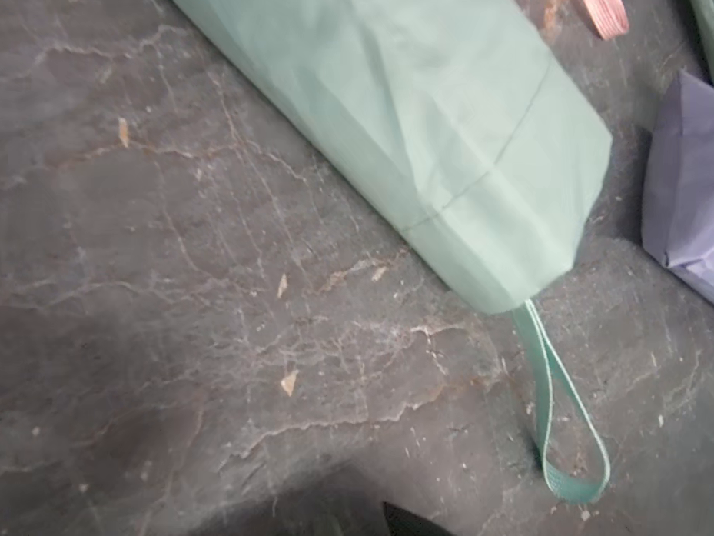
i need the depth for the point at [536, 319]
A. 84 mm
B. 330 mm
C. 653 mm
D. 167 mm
D. 167 mm
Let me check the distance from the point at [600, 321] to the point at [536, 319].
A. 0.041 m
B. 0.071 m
B. 0.071 m
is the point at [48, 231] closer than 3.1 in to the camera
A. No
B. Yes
A. No
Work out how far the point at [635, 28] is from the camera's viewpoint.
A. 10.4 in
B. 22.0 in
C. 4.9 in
A. 10.4 in
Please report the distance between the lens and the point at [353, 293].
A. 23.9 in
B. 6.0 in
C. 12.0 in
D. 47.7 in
B. 6.0 in
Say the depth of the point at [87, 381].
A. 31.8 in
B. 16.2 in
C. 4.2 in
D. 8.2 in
C. 4.2 in
